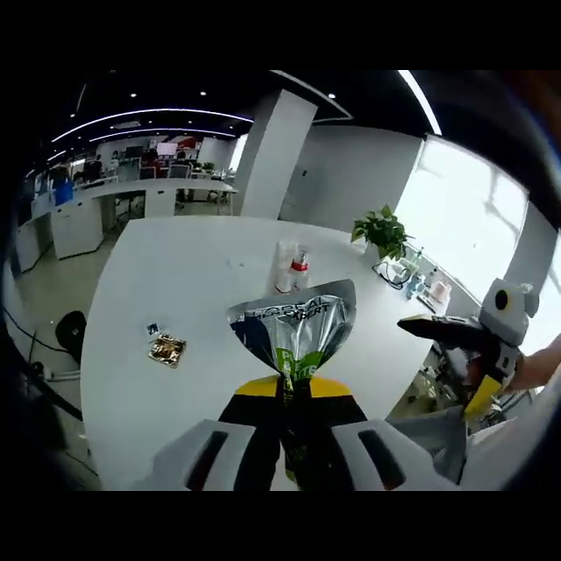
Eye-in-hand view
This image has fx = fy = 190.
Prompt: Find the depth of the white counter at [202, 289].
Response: About 44.3 cm.

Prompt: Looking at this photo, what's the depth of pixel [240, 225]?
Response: About 91.4 cm.

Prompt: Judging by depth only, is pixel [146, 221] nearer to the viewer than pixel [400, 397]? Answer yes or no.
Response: No.

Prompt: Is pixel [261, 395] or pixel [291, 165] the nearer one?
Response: Pixel [261, 395].

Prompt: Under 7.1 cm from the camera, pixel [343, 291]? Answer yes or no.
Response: No.

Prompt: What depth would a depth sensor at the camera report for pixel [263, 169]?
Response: About 225.2 cm.

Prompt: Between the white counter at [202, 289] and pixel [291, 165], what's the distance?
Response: About 279.5 cm.

